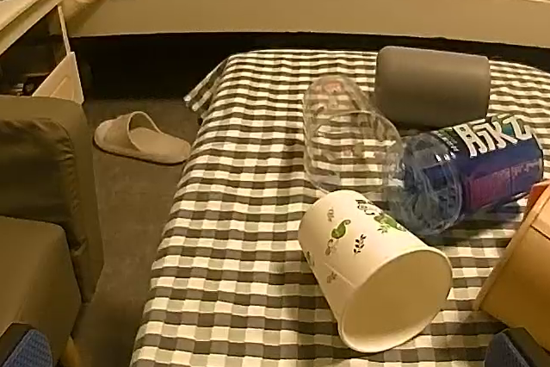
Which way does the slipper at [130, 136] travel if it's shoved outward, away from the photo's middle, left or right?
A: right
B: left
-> B: left
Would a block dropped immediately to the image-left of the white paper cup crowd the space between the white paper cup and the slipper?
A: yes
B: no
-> A: yes
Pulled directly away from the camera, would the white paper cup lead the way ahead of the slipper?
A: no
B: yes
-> A: no
